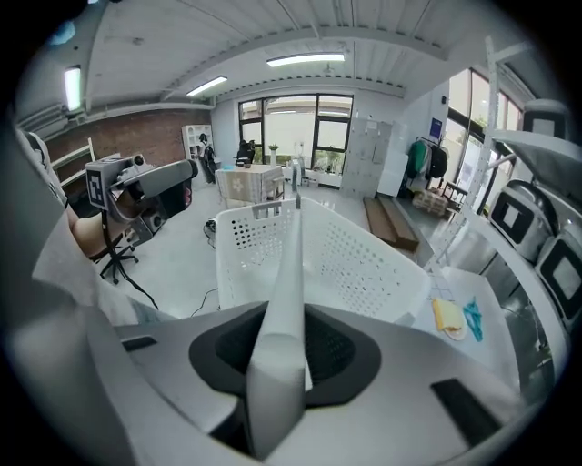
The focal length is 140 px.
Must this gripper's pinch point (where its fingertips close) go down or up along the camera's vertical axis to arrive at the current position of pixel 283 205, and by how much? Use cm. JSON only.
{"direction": "up", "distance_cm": 12.5}

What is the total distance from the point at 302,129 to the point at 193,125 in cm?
332.2

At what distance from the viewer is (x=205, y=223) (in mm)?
2071

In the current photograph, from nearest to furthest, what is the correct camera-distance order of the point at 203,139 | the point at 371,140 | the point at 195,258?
the point at 195,258
the point at 371,140
the point at 203,139

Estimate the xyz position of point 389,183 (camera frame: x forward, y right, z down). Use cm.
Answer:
(257.1, 221.5, -108.8)

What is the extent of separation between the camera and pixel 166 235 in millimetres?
1819

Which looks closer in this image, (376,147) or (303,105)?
(376,147)

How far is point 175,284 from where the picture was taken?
1170mm

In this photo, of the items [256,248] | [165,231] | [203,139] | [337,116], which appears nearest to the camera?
[256,248]

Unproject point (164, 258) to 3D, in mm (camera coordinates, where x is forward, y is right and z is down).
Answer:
(1441, -1689, 346)

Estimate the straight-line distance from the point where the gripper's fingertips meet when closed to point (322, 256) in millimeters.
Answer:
272

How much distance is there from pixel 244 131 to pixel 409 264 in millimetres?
5161

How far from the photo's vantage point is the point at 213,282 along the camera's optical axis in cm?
124.8

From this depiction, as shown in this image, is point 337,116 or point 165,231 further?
point 337,116

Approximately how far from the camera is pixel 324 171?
11.380 ft

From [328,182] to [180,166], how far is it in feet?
12.26

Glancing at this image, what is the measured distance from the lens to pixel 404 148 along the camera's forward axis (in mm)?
2219

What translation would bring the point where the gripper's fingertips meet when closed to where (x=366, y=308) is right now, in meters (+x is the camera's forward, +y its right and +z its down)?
(0.139, 0.168, 0.107)

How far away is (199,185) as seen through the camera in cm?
349.7

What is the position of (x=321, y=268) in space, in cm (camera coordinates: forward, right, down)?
(37.4, 8.8, 10.1)

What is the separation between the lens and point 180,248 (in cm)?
159.3

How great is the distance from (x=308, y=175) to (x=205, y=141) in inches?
122.77

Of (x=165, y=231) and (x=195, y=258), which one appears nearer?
(x=195, y=258)

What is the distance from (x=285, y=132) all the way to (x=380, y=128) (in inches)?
96.94

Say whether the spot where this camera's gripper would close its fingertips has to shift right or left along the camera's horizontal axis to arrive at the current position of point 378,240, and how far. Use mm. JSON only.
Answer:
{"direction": "right", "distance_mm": 158}

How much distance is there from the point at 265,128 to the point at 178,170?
4.55 m

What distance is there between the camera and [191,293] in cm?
112.0
